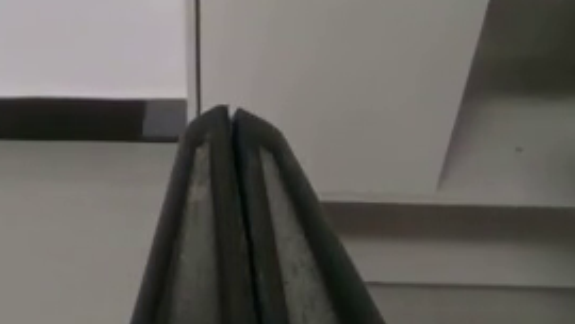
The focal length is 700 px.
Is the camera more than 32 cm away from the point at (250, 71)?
Yep
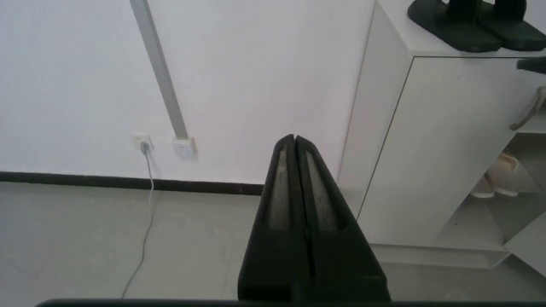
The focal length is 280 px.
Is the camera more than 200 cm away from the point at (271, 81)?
Nope
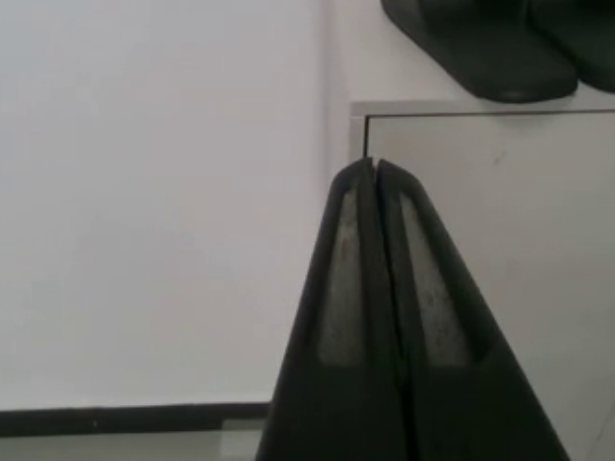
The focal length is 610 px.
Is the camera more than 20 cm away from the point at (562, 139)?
Yep
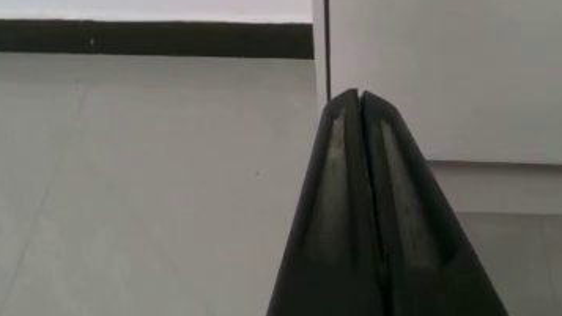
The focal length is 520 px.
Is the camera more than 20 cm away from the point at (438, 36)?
Yep
